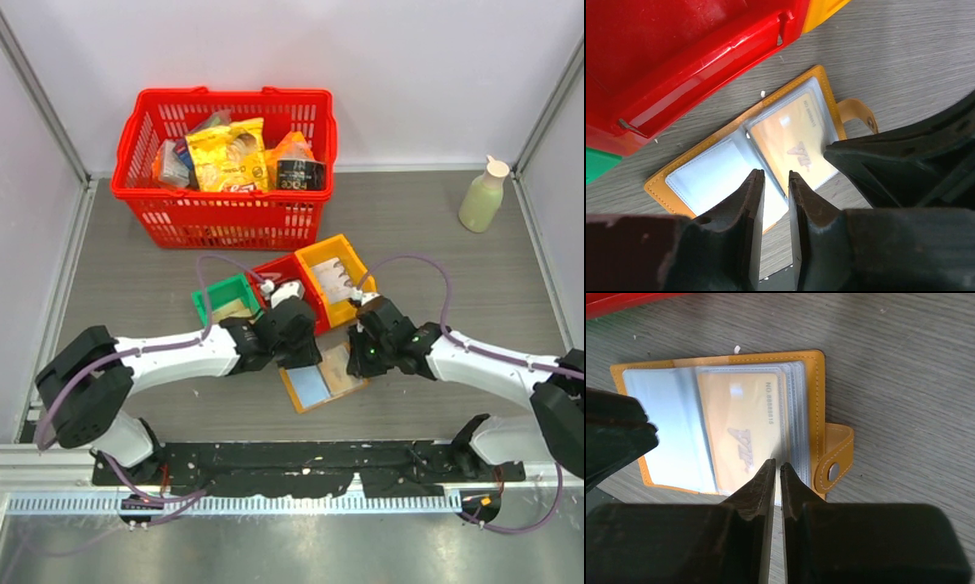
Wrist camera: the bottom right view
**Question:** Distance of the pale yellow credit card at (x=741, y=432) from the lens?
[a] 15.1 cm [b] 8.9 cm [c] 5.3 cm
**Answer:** a

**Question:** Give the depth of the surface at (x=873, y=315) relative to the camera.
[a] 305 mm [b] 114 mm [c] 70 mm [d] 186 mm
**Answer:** b

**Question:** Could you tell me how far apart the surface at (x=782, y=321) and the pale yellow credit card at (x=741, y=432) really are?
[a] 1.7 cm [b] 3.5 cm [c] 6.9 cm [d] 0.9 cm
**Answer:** c

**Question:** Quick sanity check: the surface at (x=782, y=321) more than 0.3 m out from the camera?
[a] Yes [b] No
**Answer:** b

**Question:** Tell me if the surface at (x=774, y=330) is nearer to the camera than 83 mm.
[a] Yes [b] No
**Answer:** b

